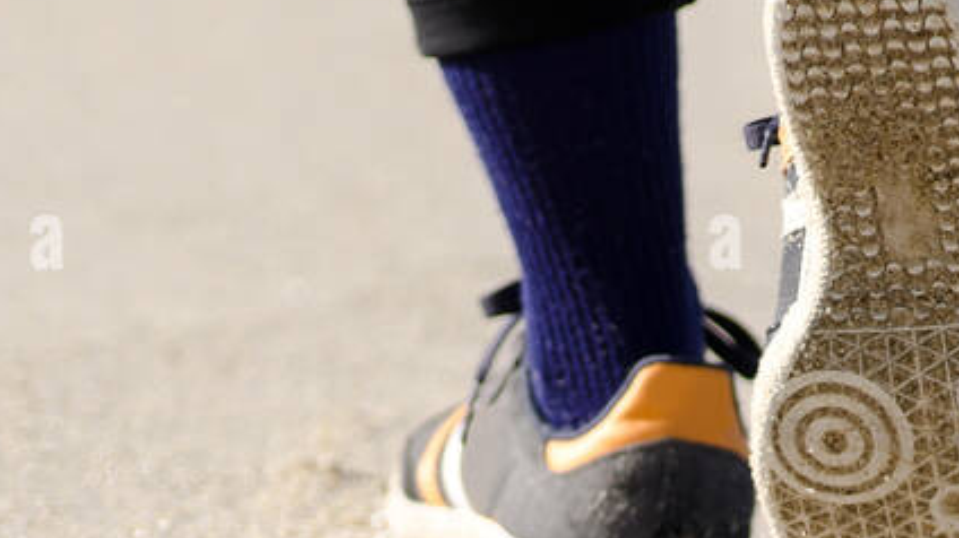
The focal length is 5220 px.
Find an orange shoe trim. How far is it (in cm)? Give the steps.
Pixel: (657, 414)
Endpoints: (546, 448), (736, 392)
Size in the image = sqrt((736 - 546)^2 + (448 - 392)^2) = 198 px
Physical size: about 8.0 cm
Distance from the camera = focal length * physical size / size in the image = 5220 * 8.0 / 198 = 210.9 cm
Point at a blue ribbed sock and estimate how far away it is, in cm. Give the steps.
Pixel: (586, 204)
Endpoints: (568, 37), (600, 408)
Size in the image = sqrt((600 - 568)^2 + (408 - 37)^2) = 372 px
Physical size: about 15.0 cm
Distance from the camera = focal length * physical size / size in the image = 5220 * 15.0 / 372 = 210.5 cm
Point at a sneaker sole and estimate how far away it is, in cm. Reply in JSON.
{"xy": [896, 274], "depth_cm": 180.9}
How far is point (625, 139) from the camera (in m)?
2.090
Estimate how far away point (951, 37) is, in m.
1.768
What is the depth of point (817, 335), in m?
1.806
